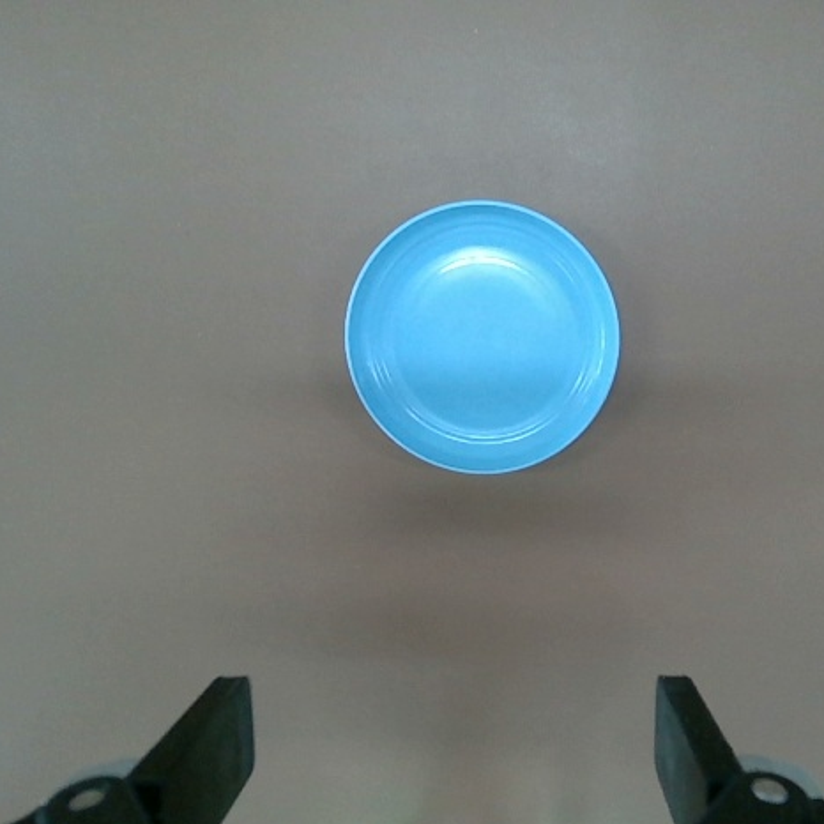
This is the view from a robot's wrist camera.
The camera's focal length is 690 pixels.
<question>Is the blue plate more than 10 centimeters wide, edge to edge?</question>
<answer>yes</answer>
